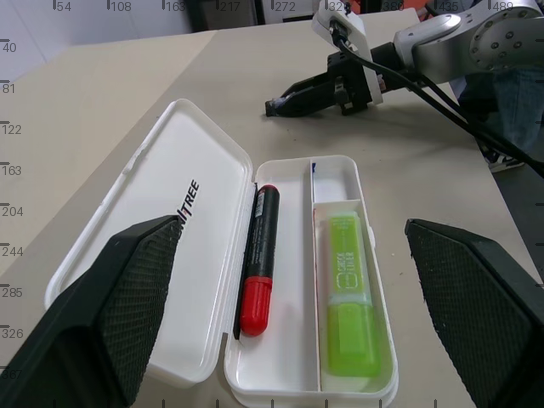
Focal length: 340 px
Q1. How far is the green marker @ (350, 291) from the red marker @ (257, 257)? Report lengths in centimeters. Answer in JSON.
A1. {"estimate_cm": 6.1}

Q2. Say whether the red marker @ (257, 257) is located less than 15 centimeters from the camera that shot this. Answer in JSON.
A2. {"estimate": false}

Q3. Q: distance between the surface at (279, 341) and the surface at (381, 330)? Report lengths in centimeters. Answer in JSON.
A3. {"estimate_cm": 5.6}

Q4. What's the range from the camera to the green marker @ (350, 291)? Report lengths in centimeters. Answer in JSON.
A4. {"estimate_cm": 19.0}

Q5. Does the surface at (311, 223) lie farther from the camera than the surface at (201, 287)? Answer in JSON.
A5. {"estimate": true}

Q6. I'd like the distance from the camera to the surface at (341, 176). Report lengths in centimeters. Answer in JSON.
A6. {"estimate_cm": 29.0}

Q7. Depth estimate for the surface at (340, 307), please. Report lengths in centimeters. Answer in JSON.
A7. {"estimate_cm": 18.4}

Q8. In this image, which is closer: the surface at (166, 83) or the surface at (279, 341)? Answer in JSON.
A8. {"estimate": "surface at (279, 341)"}

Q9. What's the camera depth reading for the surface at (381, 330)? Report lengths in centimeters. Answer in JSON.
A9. {"estimate_cm": 17.6}

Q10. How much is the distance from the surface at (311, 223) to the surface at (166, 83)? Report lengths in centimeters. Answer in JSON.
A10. {"estimate_cm": 40.2}

